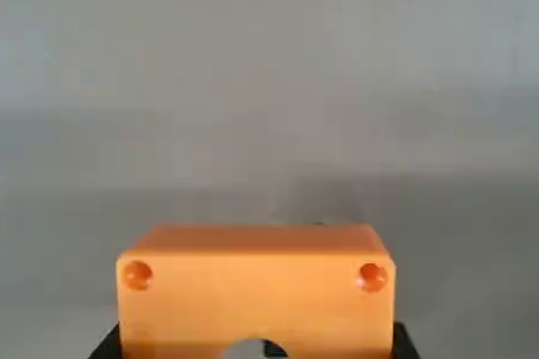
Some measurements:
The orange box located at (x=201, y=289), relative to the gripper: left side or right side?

My answer: left.

